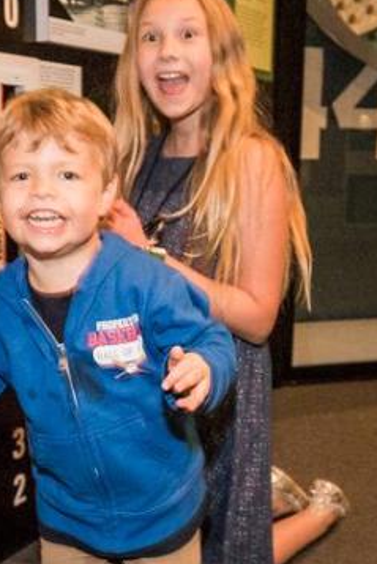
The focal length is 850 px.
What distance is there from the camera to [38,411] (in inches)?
47.3

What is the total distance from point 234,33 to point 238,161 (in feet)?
0.86

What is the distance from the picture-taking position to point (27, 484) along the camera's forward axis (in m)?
2.02

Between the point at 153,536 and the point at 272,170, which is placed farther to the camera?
the point at 272,170

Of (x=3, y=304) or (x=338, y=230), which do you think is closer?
(x=3, y=304)

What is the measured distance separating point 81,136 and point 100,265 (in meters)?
0.18

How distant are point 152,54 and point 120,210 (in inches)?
14.2

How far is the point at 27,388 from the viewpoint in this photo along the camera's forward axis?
1.20 metres

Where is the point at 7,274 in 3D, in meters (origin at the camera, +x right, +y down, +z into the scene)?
(-0.26, -0.01, 1.21)

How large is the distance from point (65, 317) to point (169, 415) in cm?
21

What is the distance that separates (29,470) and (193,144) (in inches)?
35.2

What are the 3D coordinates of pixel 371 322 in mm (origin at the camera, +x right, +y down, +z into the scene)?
(830, 183, 3917)

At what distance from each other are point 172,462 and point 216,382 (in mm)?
213

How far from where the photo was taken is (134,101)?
1.73 meters

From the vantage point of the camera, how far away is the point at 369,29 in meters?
3.33

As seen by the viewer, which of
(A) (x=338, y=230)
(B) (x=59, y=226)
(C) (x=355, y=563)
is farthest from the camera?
(A) (x=338, y=230)

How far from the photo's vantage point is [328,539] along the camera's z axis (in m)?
2.13

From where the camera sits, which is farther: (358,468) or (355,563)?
(358,468)

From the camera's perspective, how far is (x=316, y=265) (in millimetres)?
3794

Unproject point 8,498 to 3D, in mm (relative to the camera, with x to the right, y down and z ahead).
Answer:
(-422, 508, 1959)

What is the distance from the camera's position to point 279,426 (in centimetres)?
298

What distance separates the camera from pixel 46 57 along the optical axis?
1.94 m

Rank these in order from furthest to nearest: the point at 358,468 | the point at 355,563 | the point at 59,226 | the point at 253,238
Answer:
the point at 358,468
the point at 355,563
the point at 253,238
the point at 59,226
